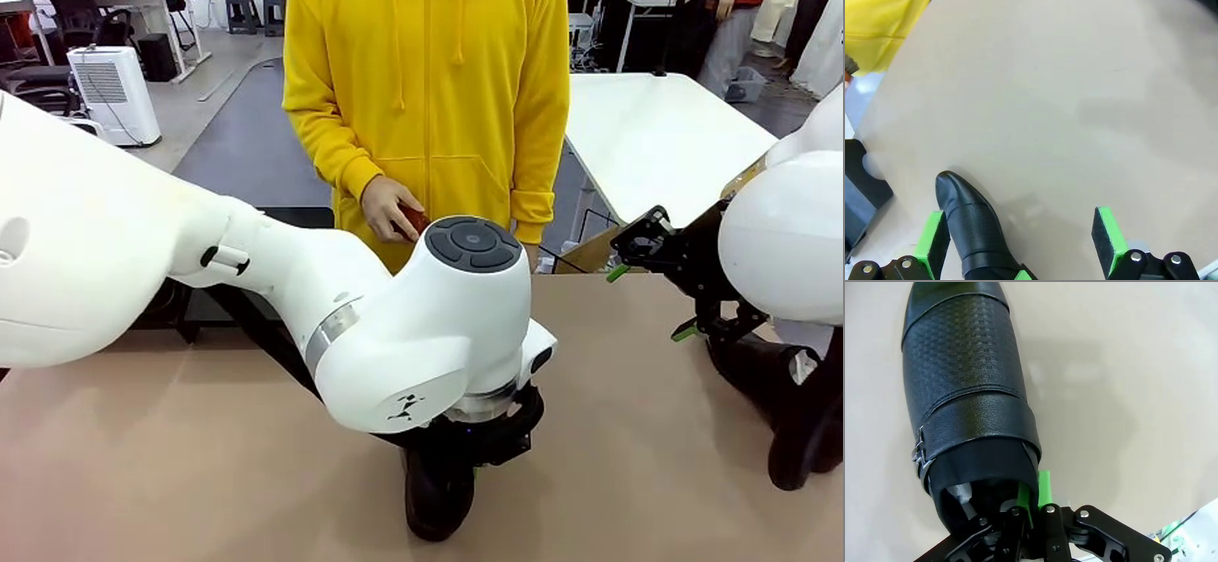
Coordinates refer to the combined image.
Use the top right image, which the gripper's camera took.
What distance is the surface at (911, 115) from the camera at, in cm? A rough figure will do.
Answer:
About 46 cm.
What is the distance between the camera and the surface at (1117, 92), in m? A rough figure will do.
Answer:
About 0.32 m.
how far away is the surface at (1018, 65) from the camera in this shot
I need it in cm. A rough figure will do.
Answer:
About 36 cm.
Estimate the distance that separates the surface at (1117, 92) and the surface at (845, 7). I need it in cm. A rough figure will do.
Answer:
About 51 cm.
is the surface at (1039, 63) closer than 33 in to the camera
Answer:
Yes.
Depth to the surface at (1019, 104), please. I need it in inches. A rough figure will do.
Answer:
About 15 in.
